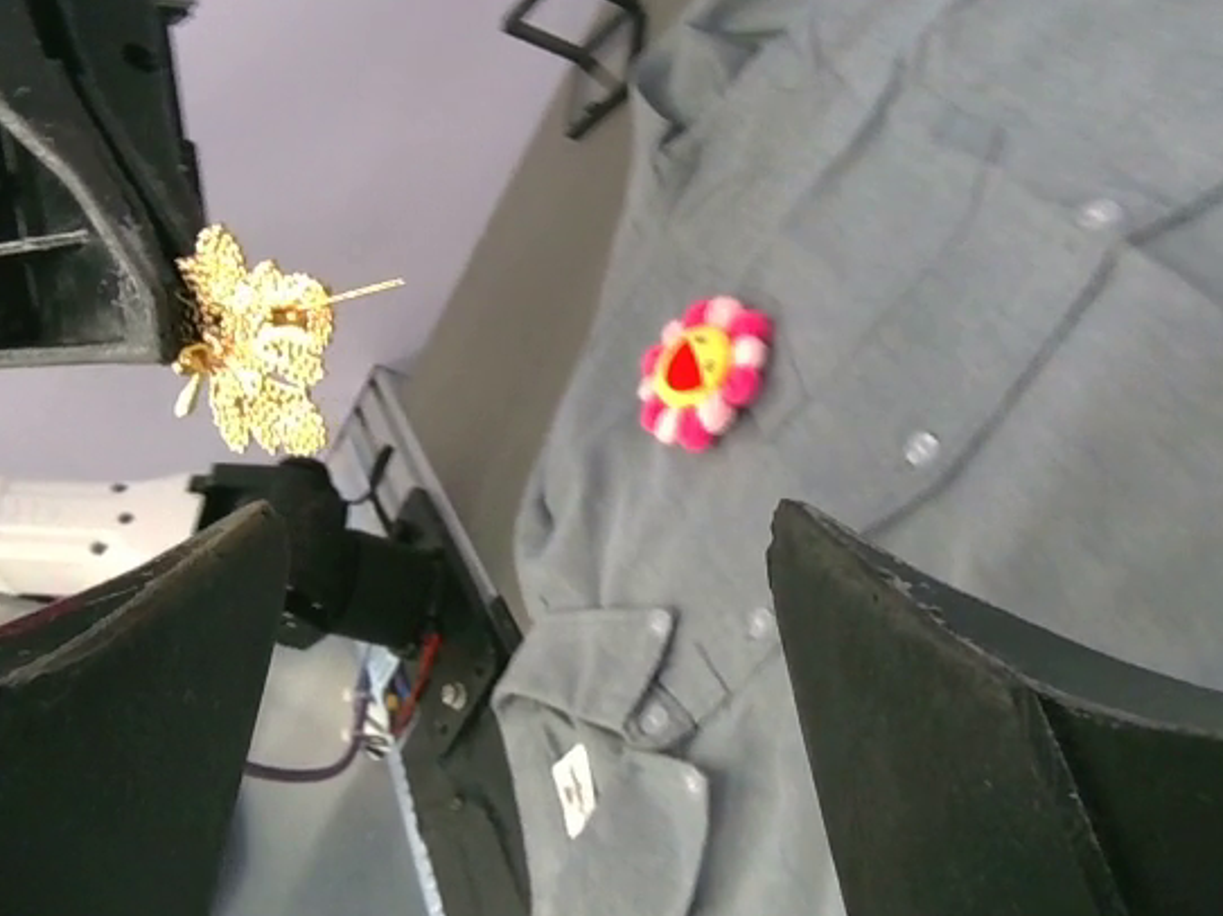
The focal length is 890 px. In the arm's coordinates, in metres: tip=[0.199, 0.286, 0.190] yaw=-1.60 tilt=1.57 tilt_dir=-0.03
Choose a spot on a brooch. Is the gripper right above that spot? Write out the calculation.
Brooch: pixel (253, 364)
Going straight down, the gripper lands at: (1058, 726)
Offset right in the image ≈ -0.008 m
Offset up in the image ≈ 0.015 m
Image right, in the arm's axes = (cos(yaw), sin(yaw)) = (cos(-1.60), sin(-1.60)) = (-0.029, -1.000)
Image up, in the arm's axes = (-sin(yaw), cos(yaw)) = (1.000, -0.029)
Move = offset right · image right + offset up · image up = -0.008 · (-0.029, -1.000) + 0.015 · (1.000, -0.029) = (0.015, 0.008) m
Target = tip + move = (0.199, 0.286) + (0.015, 0.008) = (0.214, 0.294) m
Distance to move = √(0.015² + 0.008²) = 0.017 m
Lined up (within 0.02 m)? 0.017 < 0.02, so yes
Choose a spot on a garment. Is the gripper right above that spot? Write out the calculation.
Garment: pixel (1002, 188)
Going straight down, the gripper lands at: (1058, 726)
Offset right in the image ≈ 0.052 m, ignoring height (the point only appears left of the landing spot because of the viewpoint)
Offset up in the image ≈ 0.166 m
Image right, in the arm's axes = (cos(yaw), sin(yaw)) = (cos(-1.60), sin(-1.60)) = (-0.029, -1.000)
Image up, in the arm's axes = (-sin(yaw), cos(yaw)) = (1.000, -0.029)
Move = offset right · image right + offset up · image up = 0.052 · (-0.029, -1.000) + 0.166 · (1.000, -0.029) = (0.164, -0.057) m
Target = tip + move = (0.199, 0.286) + (0.164, -0.057) = (0.363, 0.229) m
Distance to move = √(0.164² + (-0.057)²) = 0.174 m
Lined up (within 0.02 m)? 0.174 ≥ 0.02, so no
